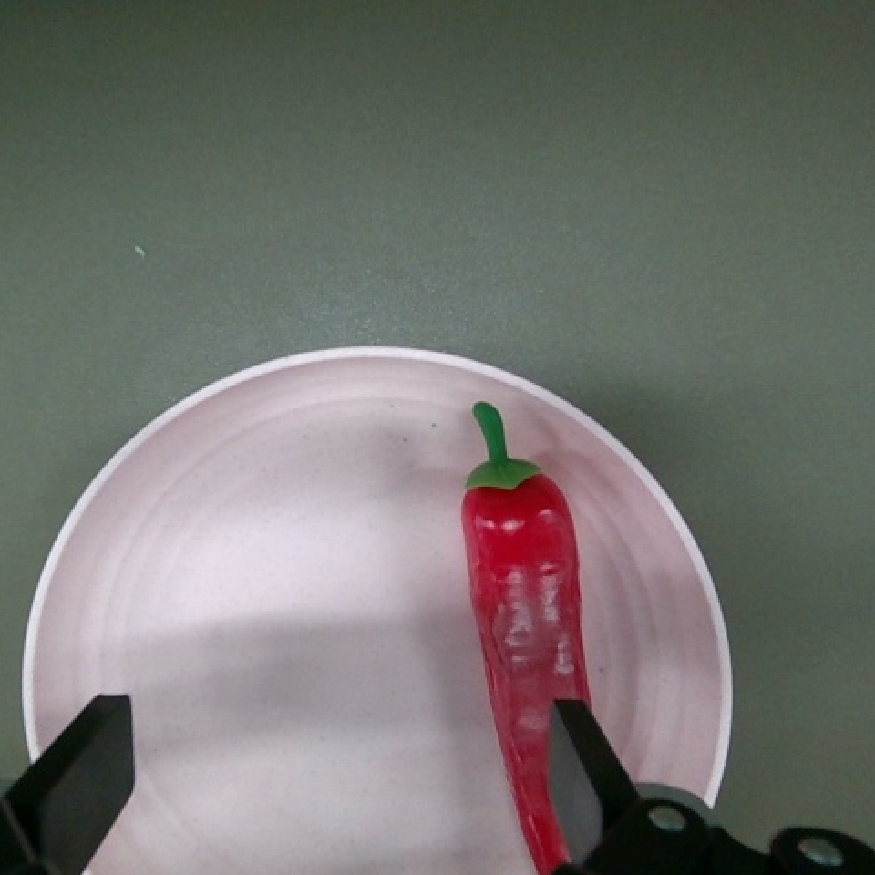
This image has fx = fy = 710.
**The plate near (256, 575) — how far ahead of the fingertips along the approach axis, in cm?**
5.4cm.

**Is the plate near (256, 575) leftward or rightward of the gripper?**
Left.

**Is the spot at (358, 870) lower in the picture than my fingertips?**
Yes.

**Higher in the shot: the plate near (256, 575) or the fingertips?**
The plate near (256, 575).

